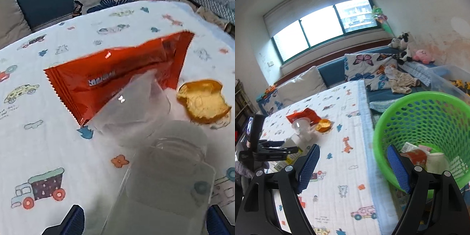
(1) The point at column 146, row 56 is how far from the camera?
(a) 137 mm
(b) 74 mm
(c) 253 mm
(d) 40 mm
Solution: a
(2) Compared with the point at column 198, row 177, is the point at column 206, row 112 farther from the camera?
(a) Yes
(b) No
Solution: a
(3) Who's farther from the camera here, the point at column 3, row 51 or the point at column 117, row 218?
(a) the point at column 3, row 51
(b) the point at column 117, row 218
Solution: a
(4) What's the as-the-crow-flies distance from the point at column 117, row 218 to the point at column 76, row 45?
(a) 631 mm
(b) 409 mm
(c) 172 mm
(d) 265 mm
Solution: d
